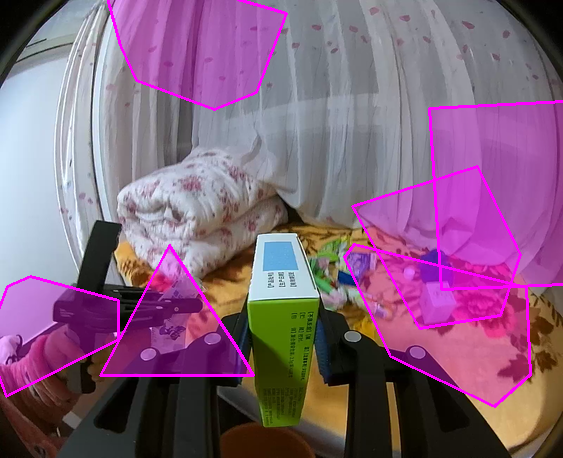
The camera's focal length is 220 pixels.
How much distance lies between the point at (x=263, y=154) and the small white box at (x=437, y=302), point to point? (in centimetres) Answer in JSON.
{"result_cm": 67.4}
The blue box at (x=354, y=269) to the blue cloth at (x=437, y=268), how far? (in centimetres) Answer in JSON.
{"result_cm": 21.6}
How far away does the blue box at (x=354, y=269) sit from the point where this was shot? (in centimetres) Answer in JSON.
{"result_cm": 47.4}
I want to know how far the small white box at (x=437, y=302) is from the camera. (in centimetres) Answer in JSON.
{"result_cm": 33.0}
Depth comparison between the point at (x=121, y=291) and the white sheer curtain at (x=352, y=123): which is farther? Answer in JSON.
{"result": "white sheer curtain at (x=352, y=123)"}
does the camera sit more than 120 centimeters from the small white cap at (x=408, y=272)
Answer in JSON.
{"result": false}
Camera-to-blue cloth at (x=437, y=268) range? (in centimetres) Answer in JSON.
{"result_cm": 42.8}
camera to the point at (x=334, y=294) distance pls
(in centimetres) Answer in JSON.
{"result_cm": 40.1}
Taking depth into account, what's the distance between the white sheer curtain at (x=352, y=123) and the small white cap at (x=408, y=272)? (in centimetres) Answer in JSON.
{"result_cm": 47.0}
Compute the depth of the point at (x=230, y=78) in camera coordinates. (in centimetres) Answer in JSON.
{"result_cm": 72.9}
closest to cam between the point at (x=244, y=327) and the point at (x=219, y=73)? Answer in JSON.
{"result": "point at (x=244, y=327)"}
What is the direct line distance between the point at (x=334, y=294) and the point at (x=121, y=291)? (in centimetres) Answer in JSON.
{"result_cm": 35.6}
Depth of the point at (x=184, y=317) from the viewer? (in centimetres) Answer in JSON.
{"result_cm": 23.3}
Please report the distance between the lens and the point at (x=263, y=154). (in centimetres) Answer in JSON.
{"result_cm": 71.0}
